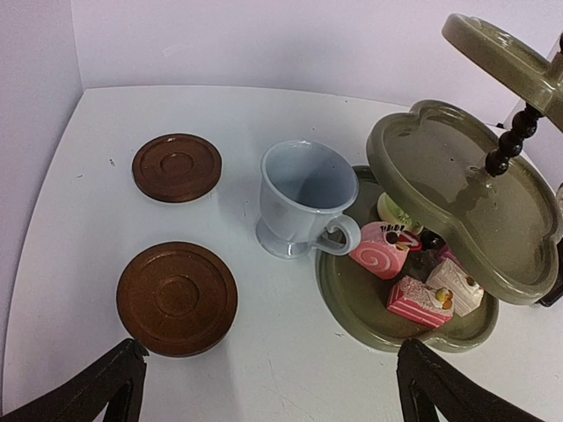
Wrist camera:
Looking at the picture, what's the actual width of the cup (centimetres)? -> approximately 8.1 centimeters
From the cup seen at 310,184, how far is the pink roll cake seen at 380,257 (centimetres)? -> approximately 10.4 centimeters
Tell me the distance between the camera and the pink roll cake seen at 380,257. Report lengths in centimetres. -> approximately 28.8 centimeters
